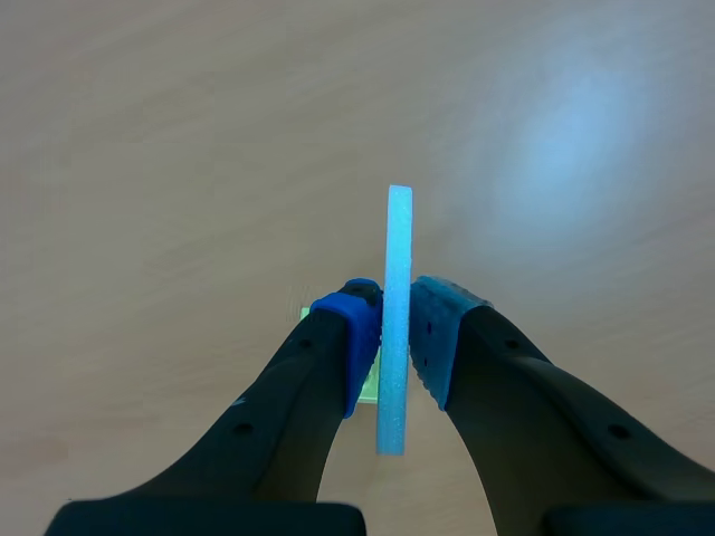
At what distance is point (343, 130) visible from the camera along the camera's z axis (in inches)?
8.40

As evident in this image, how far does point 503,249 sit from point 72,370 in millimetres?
208

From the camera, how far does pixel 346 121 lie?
0.704 ft

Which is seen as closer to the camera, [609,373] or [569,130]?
[609,373]

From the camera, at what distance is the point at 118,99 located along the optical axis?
24.4cm

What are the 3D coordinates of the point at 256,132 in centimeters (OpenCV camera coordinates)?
(-5.3, -7.3, 22.2)

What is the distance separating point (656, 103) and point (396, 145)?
0.115m

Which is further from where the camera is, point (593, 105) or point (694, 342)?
point (593, 105)

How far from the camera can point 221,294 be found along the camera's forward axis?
0.672 ft

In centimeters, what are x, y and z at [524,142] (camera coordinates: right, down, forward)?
(7.4, -6.1, 19.7)

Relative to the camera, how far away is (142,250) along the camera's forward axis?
0.218 metres

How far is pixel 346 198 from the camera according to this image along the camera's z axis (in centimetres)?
20.4

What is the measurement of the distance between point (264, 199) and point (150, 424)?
116mm

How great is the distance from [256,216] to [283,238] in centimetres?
1.8

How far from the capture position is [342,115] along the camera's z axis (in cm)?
21.6

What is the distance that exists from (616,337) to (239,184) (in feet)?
0.590

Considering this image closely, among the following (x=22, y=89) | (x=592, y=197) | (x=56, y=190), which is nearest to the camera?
(x=592, y=197)

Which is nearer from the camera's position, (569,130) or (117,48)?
(569,130)

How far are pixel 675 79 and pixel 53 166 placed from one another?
315mm

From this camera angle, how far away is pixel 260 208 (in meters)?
0.211

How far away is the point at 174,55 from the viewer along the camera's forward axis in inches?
9.62

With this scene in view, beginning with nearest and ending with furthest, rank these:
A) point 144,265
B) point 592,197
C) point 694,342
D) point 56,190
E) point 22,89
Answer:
point 694,342, point 592,197, point 144,265, point 56,190, point 22,89

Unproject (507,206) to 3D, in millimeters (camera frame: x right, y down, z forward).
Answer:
(64, -31, 191)
